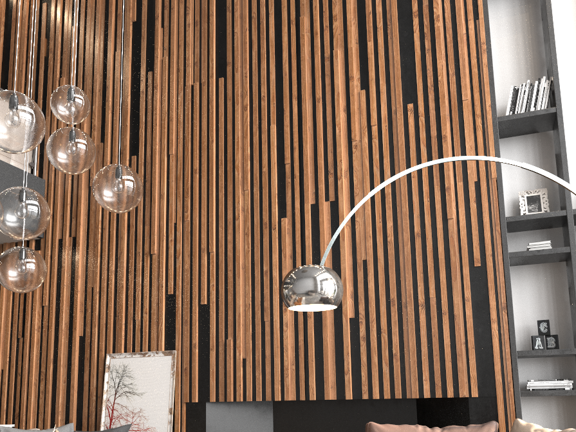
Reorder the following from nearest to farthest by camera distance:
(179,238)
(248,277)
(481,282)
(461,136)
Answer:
(481,282)
(461,136)
(248,277)
(179,238)

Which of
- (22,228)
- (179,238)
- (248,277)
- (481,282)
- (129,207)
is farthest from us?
(179,238)

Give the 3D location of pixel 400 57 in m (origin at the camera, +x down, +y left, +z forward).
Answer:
(-1.28, -0.93, 4.85)

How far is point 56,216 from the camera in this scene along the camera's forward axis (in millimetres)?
5687

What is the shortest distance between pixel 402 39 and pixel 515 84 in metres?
1.03

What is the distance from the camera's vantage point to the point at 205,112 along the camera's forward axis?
538cm

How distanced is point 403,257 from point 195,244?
72.4 inches

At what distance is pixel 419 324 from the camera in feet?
13.7

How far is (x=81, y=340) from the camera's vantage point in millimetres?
5223

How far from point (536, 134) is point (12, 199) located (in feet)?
13.1

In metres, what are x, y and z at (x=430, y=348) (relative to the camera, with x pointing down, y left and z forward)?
(0.98, -1.06, 4.09)

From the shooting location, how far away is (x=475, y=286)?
4.11 metres

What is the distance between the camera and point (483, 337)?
13.1 feet

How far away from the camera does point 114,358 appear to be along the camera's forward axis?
4989 mm

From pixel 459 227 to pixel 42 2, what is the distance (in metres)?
5.15

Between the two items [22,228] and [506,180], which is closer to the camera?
[22,228]

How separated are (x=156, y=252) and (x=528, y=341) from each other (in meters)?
3.28

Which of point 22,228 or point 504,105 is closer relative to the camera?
point 22,228

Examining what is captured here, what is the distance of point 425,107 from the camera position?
4651mm

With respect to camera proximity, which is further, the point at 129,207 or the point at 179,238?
the point at 179,238

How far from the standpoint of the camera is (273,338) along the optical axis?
4.52m

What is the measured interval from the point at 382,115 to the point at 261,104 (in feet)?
3.64

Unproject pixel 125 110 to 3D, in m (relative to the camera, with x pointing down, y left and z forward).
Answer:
(-1.01, 1.58, 5.72)
